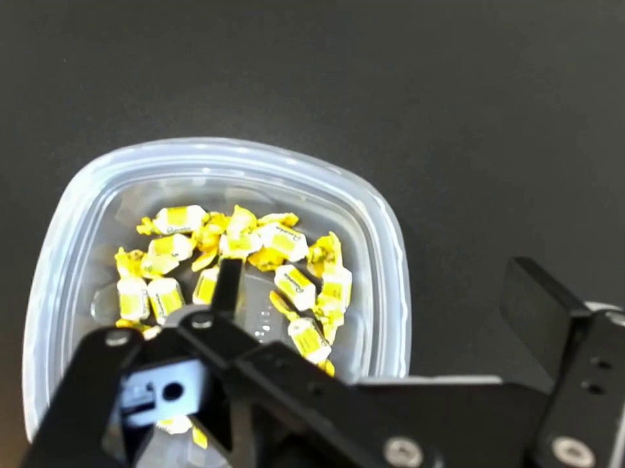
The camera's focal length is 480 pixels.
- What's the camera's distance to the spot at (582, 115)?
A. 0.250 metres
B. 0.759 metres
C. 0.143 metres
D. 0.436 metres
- A. 0.250 metres
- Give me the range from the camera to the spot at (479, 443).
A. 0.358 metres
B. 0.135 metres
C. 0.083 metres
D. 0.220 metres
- C. 0.083 metres
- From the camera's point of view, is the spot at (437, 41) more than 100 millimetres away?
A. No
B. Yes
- B. Yes
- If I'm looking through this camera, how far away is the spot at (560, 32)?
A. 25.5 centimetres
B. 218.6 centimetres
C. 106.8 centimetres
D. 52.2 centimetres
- A. 25.5 centimetres
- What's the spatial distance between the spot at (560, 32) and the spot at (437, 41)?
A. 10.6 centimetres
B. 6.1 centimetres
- B. 6.1 centimetres
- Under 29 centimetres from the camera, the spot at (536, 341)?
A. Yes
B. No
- A. Yes
